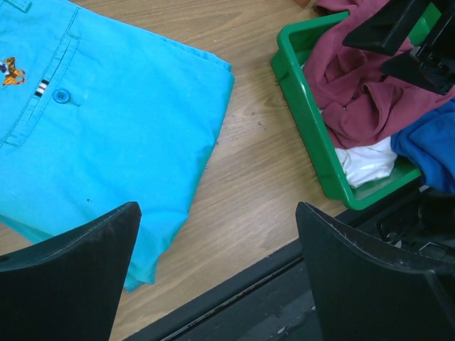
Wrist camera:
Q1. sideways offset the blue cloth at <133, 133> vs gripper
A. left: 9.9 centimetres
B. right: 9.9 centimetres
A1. A.

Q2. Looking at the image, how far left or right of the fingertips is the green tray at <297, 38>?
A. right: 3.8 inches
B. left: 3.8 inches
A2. A.

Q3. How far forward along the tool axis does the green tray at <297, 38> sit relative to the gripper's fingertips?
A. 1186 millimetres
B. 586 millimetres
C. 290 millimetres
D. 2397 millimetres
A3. C.

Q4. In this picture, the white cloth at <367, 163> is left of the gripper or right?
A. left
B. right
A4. B.

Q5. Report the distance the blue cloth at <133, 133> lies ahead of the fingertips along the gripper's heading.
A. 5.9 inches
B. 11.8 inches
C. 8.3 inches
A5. A.

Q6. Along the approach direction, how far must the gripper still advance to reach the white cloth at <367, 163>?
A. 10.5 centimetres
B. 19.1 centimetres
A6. B.

